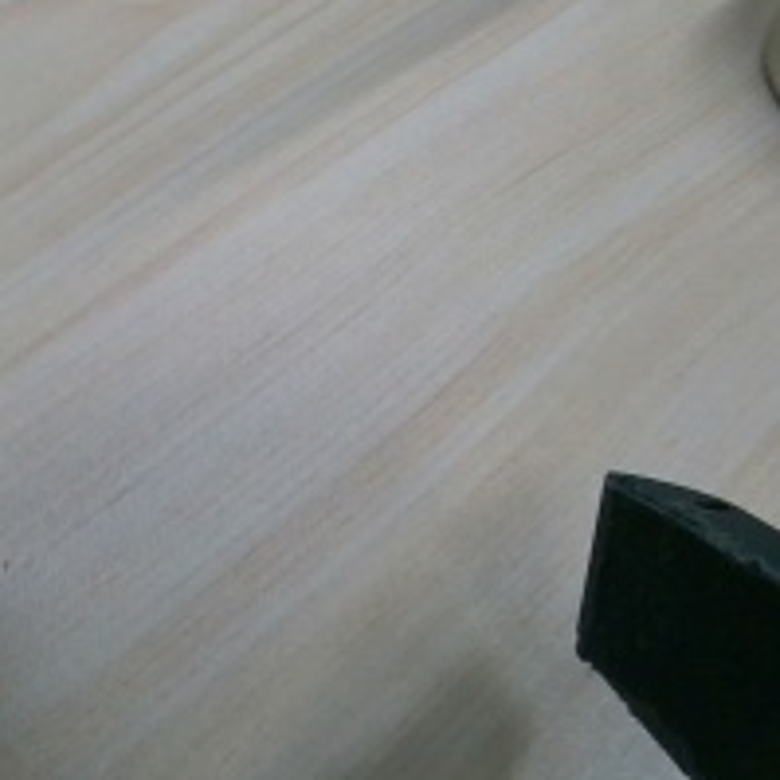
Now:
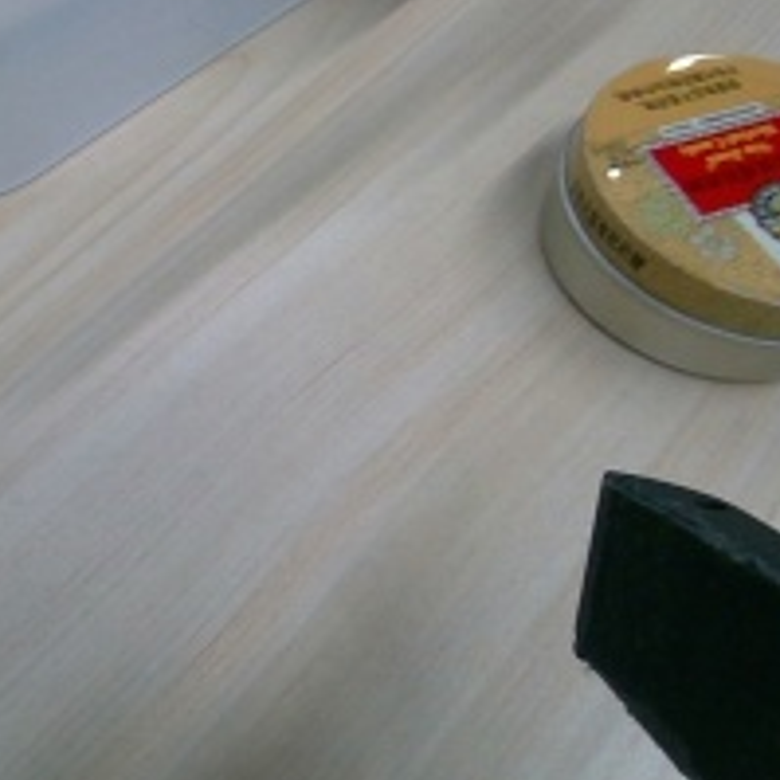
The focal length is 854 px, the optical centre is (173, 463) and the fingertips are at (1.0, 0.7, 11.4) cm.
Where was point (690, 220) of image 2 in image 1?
out of view
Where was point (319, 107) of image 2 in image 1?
out of view
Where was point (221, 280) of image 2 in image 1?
[416, 81]
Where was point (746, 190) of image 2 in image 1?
out of view
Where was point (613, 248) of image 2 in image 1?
out of view
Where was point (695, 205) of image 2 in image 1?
out of view
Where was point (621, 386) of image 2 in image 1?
out of view
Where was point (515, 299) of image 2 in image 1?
[738, 122]
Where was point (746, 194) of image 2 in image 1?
out of view
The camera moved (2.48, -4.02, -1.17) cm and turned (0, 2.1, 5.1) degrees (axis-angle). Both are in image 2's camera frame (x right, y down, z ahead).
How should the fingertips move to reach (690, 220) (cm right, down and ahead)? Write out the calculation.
Match in image 1: out of view, so can't triangulate
Depth ≈ 15.7 cm
Right of the camera = (x − centre x) × depth ÷ focal length = (690 − 173) × 15.7 ÷ 854 = 9.5 cm
Down from the camera = (y − centre y) × depth ÷ focal length = (220 − 463) × 15.7 ÷ 854 = -4.5 cm
From the fingertips = (right, down, depth) − fingertips = (9.5, -4.5, 15.7) − (1.0, 0.7, 11.4) = (8.5, -5.2, 4.3) cm
Would the fingertips close on that exact spot? no
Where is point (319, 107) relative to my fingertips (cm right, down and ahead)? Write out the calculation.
Match in image 1: out of view, so can't triangulate
Depth ≈ 20.3 cm
Right of the camera = (x − centre x) × depth ÷ focal length = (319 − 173) × 20.3 ÷ 854 = 3.5 cm
Down from the camera = (y − centre y) × depth ÷ focal length = (107 − 463) × 20.3 ÷ 854 = -8.5 cm
From the fingertips = (right, down, depth) − fingertips = (3.5, -8.5, 20.3) − (1.0, 0.7, 11.4) = (2.5, -9.2, 8.9) cm
Would the fingertips close on that exact spot? no
